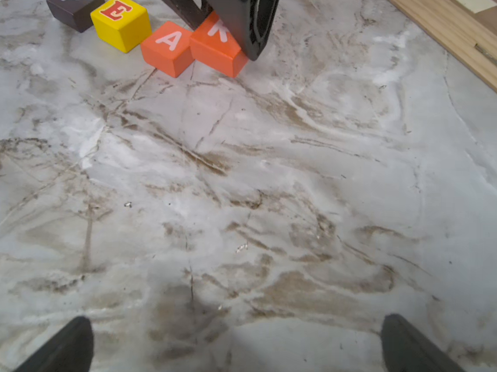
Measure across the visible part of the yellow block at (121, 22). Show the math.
Real span ≈ 3.9 cm
Endpoints: (100, 38), (144, 7)
Span in pixels = √((144 − 100)² + (38 − 7)²) = 54 px
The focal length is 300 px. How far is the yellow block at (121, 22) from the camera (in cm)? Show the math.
Distance = focal length × real span ÷ span in pixels = 300 × 3.9 ÷ 54 = 21.7 cm
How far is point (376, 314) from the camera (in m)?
0.137
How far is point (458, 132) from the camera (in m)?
0.192
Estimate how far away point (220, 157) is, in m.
0.177
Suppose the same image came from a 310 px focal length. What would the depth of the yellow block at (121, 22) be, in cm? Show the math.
Distance = focal length × real span ÷ span in pixels = 310 × 3.9 ÷ 54 = 22.4 cm
